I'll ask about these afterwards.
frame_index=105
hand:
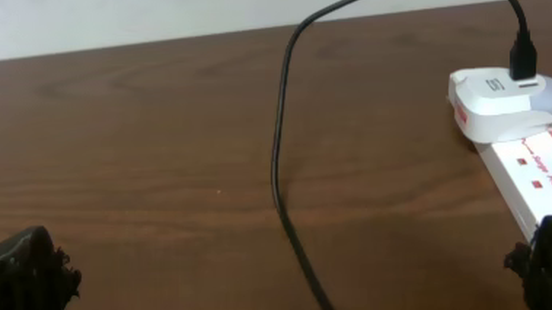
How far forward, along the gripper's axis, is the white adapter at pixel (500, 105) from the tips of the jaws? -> 22.1 centimetres
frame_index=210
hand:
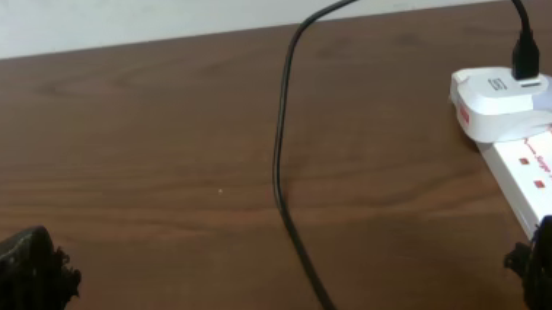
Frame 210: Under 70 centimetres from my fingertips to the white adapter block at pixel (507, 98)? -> yes
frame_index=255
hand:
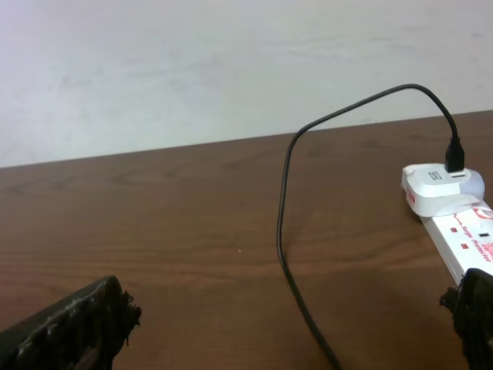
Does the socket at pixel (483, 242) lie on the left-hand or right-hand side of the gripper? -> right
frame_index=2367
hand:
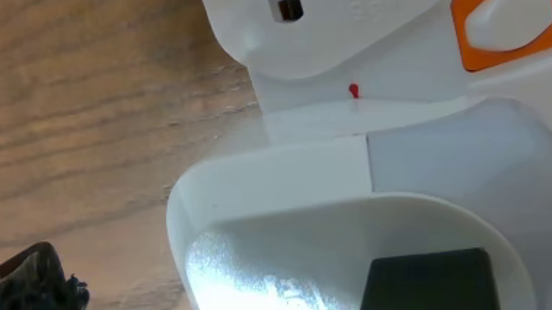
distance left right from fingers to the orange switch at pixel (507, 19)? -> 4.2 centimetres to the right
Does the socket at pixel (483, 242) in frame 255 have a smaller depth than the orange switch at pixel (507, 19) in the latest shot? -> no
